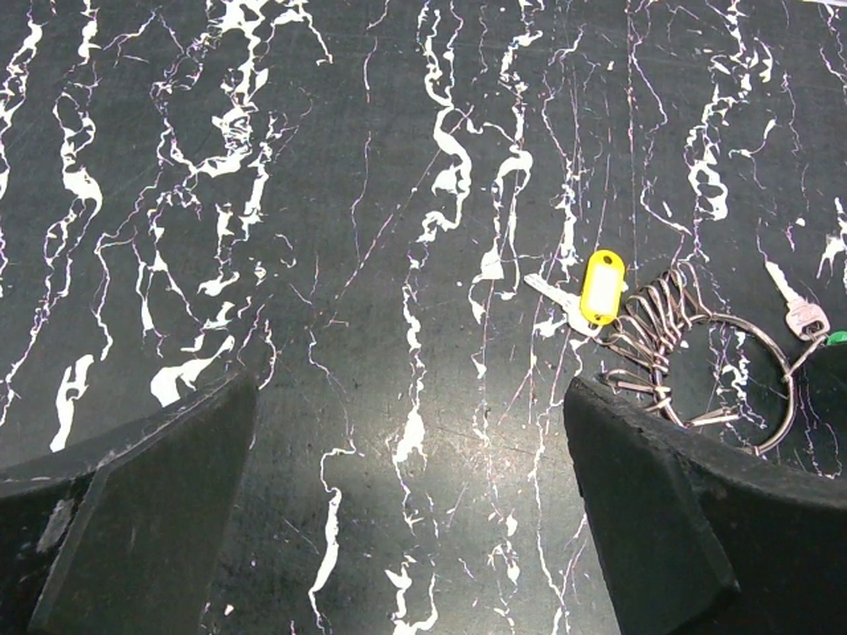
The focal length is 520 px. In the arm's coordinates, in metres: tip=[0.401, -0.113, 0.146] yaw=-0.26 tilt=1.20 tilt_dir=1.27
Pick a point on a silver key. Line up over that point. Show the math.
Silver key: pixel (569, 303)
Going straight down, the gripper lands at: (386, 436)
Gap right in the image ≈ 0.105 m
Gap up in the image ≈ 0.077 m
Image right, in the arm's axes = (cos(yaw), sin(yaw)) = (cos(-0.26), sin(-0.26)) = (0.966, -0.257)
Image up, in the arm's axes = (-sin(yaw), cos(yaw)) = (0.257, 0.966)
Move = gap right × image right + gap up × image up = 0.105 × (0.966, -0.257) + 0.077 × (0.257, 0.966) = (0.121, 0.047) m
New position = tip + move = (0.401, -0.113) + (0.121, 0.047) = (0.522, -0.066) m
Length of the move = √(0.121² + 0.047²) = 0.130 m
Lined up before moving (within 0.02 m)? 0.130 ≥ 0.02, so no
